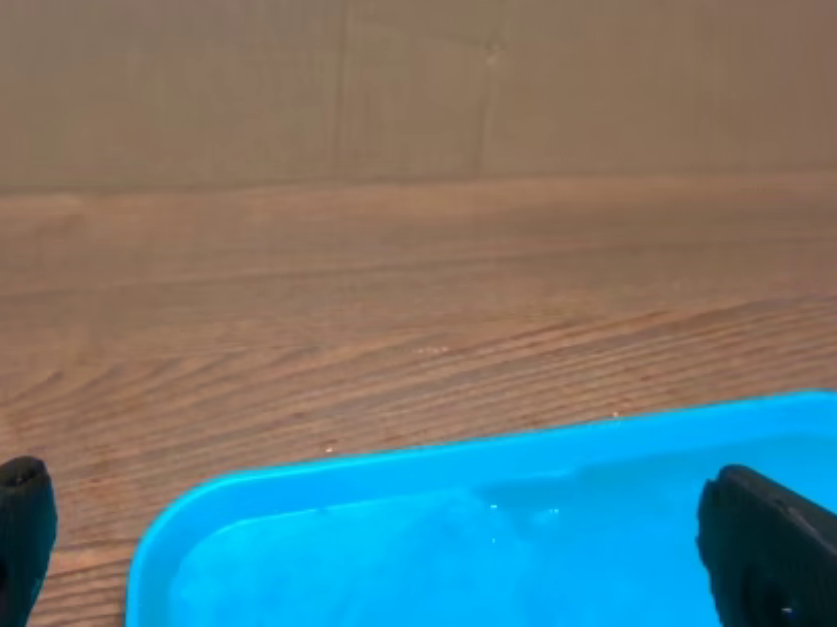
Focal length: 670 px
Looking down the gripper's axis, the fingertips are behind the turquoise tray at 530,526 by 0.148m.
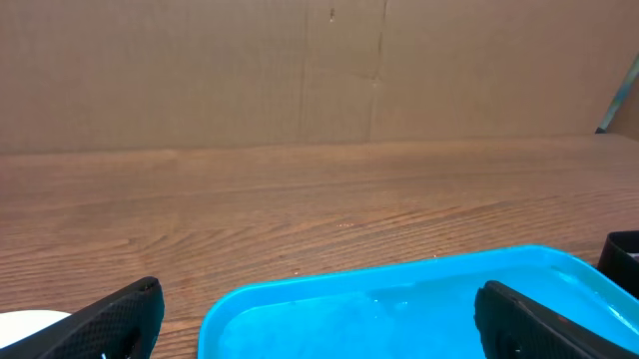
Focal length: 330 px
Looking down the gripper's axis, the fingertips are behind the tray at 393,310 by 0.148m.
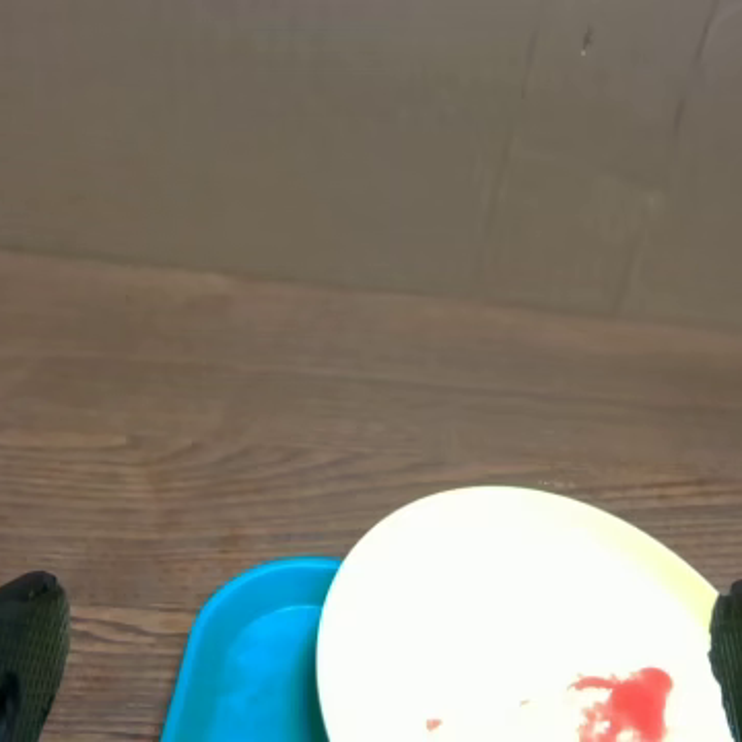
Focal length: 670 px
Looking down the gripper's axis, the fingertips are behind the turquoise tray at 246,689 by 0.106m.
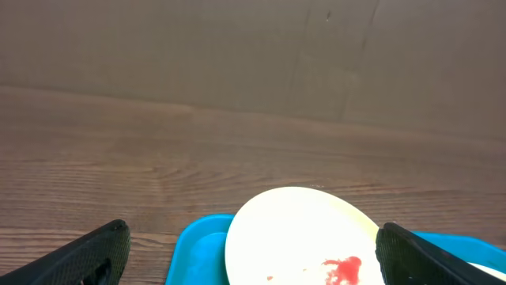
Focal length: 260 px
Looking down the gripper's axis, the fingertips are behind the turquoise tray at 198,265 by 0.105m.
